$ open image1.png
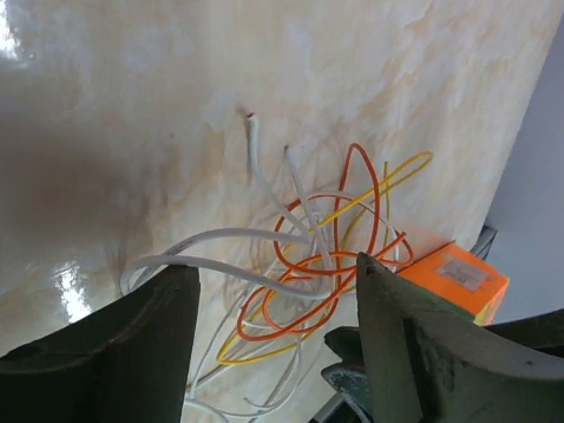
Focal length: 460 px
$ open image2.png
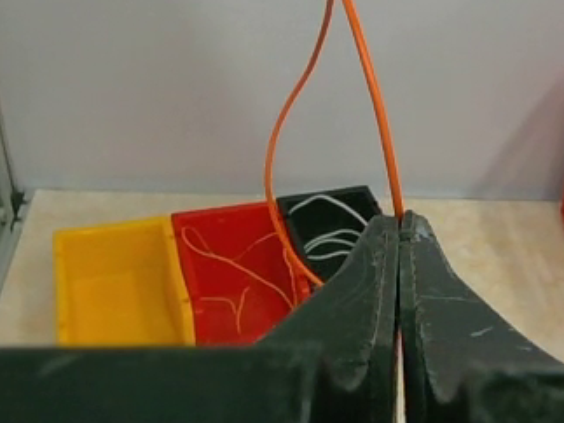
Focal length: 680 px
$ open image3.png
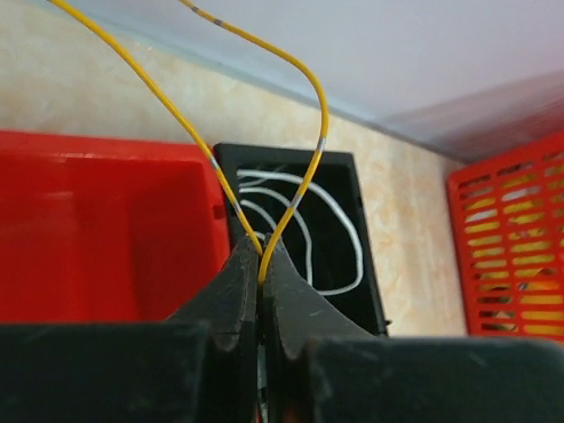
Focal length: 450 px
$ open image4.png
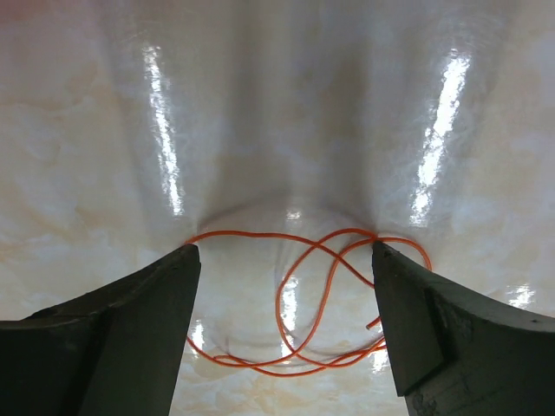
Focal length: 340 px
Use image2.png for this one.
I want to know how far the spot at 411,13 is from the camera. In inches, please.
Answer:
30.4 in.
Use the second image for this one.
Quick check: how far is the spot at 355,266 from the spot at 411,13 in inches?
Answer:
28.3 in.
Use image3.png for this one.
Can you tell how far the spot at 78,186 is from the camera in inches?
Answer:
8.3 in.
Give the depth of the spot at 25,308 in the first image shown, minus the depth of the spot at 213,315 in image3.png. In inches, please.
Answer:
1.7 in.
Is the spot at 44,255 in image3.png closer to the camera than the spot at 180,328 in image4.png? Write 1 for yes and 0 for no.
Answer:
0
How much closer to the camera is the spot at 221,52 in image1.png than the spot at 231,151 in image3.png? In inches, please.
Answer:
3.4 in.
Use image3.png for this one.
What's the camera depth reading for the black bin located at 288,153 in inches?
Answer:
10.0 in.
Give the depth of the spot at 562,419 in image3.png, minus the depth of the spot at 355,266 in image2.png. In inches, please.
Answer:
-3.1 in.
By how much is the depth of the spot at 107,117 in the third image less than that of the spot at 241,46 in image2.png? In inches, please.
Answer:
21.0 in.
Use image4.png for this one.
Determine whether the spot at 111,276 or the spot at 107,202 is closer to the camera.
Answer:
The spot at 107,202.
